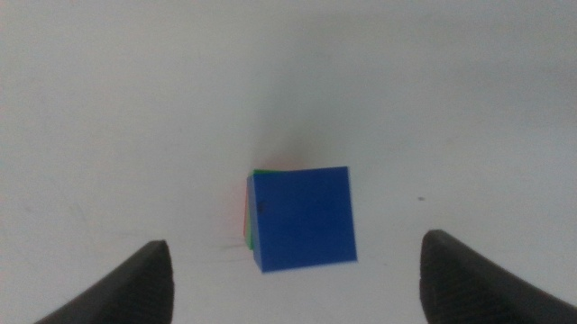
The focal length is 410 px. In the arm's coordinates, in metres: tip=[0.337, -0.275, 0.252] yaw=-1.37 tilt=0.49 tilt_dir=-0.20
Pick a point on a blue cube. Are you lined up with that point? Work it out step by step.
Blue cube: at (304, 219)
Going straight down, the gripper lands at: (260, 237)
Offset right in the image ~ 0.024 m
Offset up in the image ~ 0.008 m
Image right, in the arm's axes = (cos(yaw), sin(yaw)) = (cos(-1.37), sin(-1.37)) = (0.199, -0.980)
Image up, in the arm's axes = (-sin(yaw), cos(yaw)) = (0.980, 0.199)
Move = offset right * image right + offset up * image up = 0.024 * (0.199, -0.980) + 0.008 * (0.980, 0.199) = (0.013, -0.022) m
New position = tip + move = (0.337, -0.275) + (0.013, -0.022) = (0.350, -0.297) m
Length of the move = sqrt(0.013**2 + (-0.022)**2) = 0.026 m
Lined up (within 0.02 m)? 0.026 >= 0.02, so no
